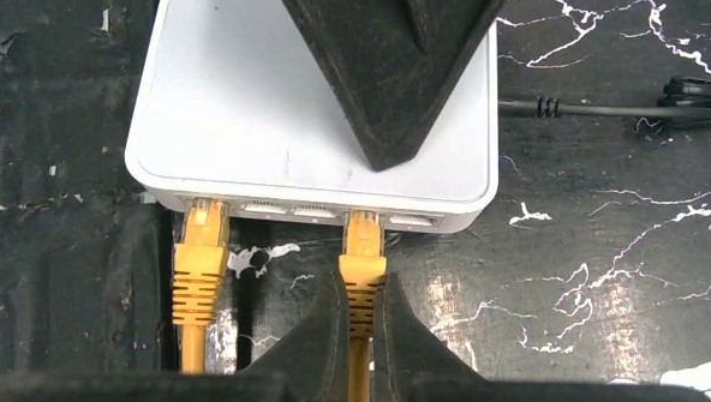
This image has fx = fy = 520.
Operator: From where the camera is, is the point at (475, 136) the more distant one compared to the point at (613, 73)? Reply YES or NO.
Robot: NO
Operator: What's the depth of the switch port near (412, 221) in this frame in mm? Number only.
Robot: 149
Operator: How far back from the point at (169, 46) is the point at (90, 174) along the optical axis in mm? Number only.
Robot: 43
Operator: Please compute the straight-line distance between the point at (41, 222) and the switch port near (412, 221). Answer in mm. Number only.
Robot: 137
